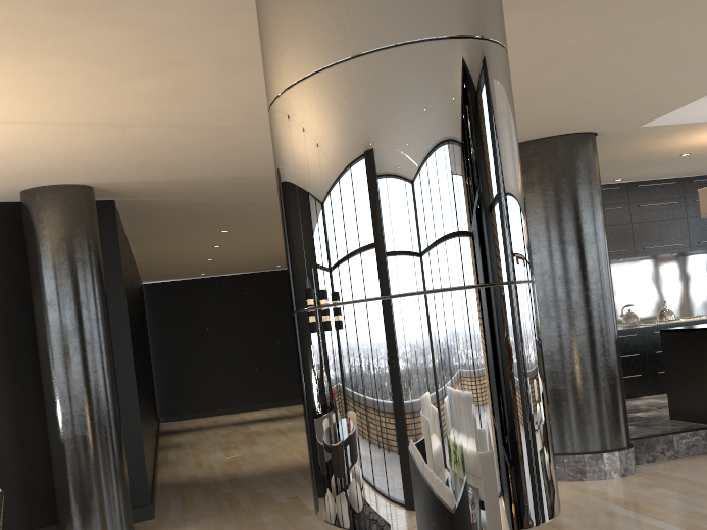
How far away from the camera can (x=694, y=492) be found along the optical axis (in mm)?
6230

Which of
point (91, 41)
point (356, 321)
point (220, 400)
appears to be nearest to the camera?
point (356, 321)

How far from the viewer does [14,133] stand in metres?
5.14

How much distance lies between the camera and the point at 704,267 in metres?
11.5

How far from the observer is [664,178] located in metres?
10.8

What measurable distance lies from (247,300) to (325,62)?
15704 millimetres

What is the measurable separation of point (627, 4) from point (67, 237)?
4321mm

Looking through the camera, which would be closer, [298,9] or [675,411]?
[298,9]

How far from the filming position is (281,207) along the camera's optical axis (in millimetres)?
2620

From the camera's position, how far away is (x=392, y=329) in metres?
2.19

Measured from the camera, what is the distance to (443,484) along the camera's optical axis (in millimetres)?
2127

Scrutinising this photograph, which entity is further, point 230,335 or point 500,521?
point 230,335

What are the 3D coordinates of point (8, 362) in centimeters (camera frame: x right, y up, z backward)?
(-272, -76, -703)

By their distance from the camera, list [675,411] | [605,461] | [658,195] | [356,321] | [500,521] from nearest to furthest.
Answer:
[500,521] → [356,321] → [605,461] → [675,411] → [658,195]

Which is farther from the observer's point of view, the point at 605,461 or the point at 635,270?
the point at 635,270

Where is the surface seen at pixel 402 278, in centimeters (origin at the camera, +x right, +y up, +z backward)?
(12, -3, -218)

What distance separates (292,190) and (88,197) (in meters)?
4.82

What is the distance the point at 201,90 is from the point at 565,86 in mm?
2280

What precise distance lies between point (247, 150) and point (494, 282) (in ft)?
14.5

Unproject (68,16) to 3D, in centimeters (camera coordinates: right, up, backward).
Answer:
(-110, 95, -353)

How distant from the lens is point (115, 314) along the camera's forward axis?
756 cm

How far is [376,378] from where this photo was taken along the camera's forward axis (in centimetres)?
222

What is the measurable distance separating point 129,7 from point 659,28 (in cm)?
266
